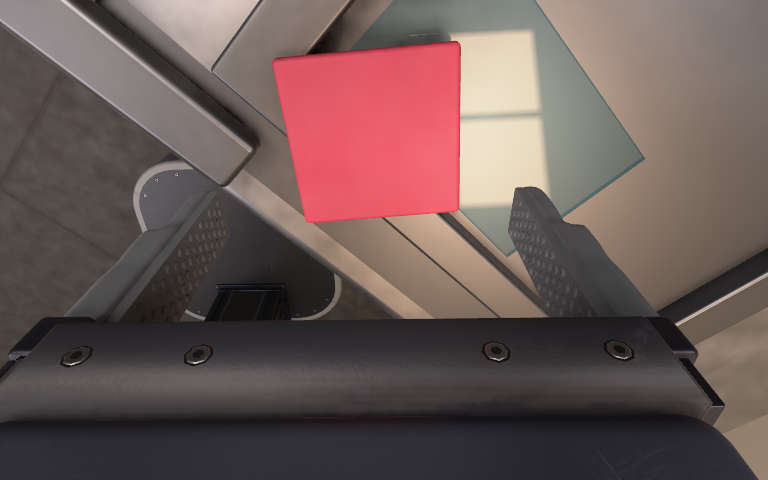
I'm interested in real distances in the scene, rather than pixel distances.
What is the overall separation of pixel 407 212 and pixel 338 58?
0.10 metres

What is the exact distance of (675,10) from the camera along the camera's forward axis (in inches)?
9.10

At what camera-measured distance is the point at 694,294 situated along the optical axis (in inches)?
13.12

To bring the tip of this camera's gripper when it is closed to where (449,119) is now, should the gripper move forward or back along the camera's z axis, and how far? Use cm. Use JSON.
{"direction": "forward", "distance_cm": 7.2}

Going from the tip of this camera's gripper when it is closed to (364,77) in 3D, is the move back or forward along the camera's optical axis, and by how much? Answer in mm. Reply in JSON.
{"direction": "forward", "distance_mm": 60}

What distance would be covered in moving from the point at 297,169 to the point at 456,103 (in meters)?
0.10

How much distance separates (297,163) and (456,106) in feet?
0.32

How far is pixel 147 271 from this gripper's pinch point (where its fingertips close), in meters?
0.08

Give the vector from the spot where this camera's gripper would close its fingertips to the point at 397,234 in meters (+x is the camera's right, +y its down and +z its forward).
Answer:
(0.017, 0.007, 0.162)

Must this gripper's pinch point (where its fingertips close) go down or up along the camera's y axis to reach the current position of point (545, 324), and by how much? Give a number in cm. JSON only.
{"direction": "down", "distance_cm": 2.6}

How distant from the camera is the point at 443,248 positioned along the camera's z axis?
11.45 inches

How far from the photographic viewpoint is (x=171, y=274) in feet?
0.40

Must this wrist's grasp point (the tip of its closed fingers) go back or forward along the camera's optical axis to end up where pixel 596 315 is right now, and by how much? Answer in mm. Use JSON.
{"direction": "back", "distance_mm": 66}

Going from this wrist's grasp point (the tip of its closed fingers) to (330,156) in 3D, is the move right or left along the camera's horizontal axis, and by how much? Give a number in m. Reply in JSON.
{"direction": "left", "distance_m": 0.025}

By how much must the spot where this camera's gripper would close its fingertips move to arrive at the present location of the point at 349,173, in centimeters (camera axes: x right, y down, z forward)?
(-1.5, -2.9, 8.9)

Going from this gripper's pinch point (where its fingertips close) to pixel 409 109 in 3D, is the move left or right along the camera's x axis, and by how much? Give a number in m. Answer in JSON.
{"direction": "right", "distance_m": 0.020}

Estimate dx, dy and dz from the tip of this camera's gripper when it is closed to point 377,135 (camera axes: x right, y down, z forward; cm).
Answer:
(0.2, -4.9, 7.7)

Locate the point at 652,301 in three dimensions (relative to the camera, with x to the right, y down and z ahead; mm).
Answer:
(219, 50, 342)

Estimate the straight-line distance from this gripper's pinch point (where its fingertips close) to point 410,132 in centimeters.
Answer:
9.4

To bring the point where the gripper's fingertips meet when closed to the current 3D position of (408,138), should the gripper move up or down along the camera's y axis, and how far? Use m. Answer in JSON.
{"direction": "up", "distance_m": 0.047}
